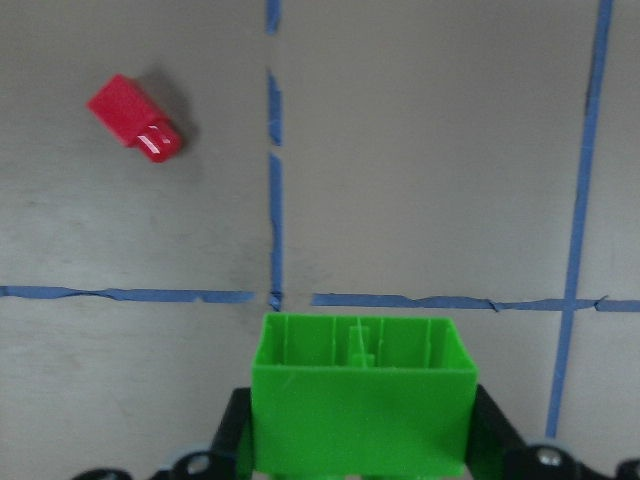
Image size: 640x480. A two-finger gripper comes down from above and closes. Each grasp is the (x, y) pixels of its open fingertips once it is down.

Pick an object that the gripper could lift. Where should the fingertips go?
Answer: [[120, 150], [172, 96]]

